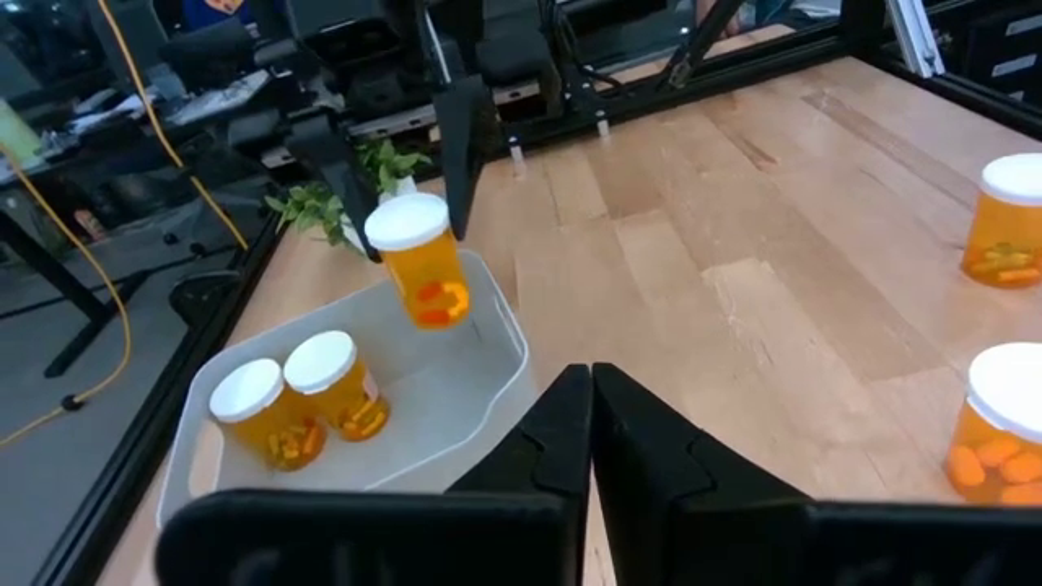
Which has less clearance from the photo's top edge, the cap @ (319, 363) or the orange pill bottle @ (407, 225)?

the orange pill bottle

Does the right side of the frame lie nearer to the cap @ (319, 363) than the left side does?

no

